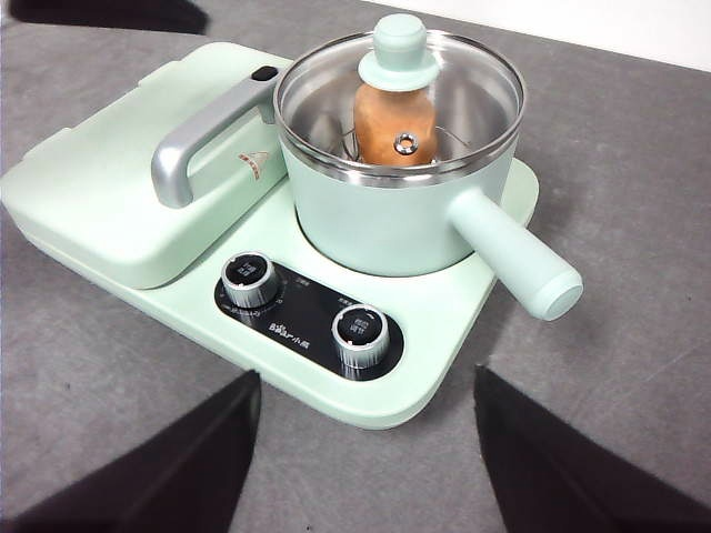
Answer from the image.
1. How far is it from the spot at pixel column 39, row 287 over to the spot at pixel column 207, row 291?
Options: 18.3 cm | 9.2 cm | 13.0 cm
18.3 cm
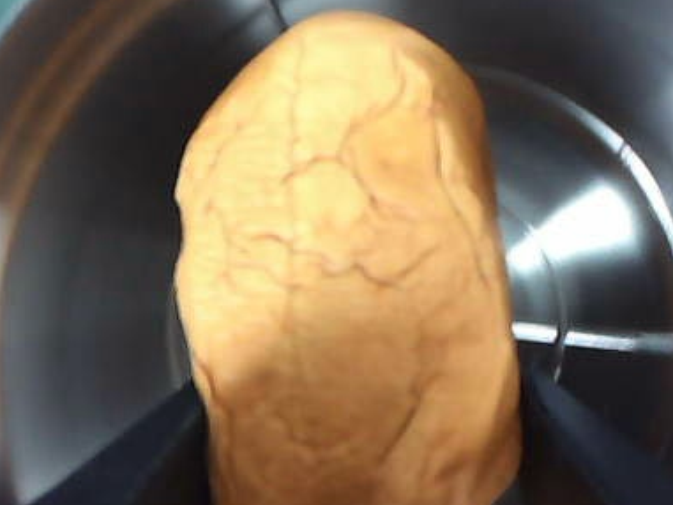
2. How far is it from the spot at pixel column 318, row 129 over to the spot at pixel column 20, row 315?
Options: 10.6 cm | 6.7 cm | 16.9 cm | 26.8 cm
6.7 cm
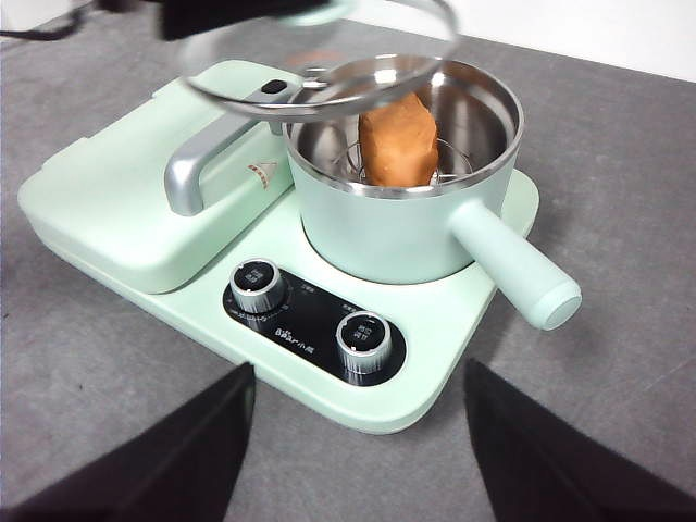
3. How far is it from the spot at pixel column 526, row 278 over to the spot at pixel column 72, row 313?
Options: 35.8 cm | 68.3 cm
35.8 cm
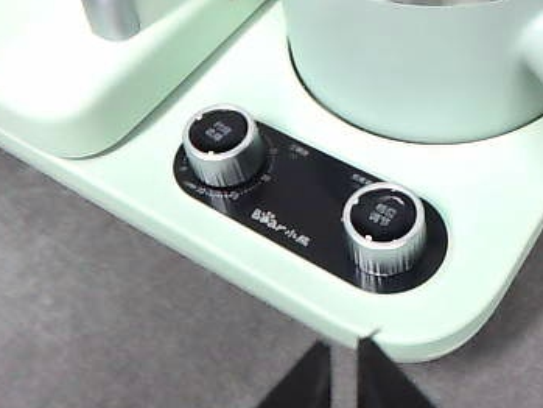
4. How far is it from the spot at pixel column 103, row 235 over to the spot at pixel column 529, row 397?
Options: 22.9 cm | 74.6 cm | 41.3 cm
22.9 cm
